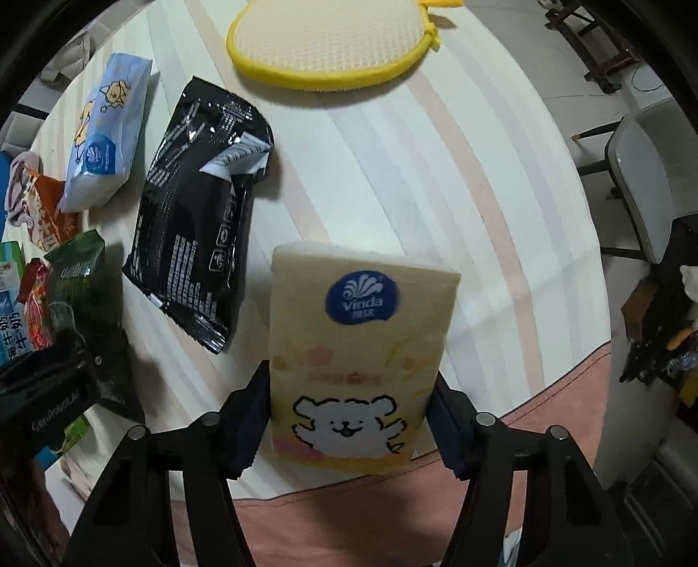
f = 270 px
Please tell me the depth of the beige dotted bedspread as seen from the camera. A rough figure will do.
I can't answer that: there isn't a beige dotted bedspread in the photo.
camera to the yellow tissue pack distance pls
A rough figure will do.
about 84 millimetres
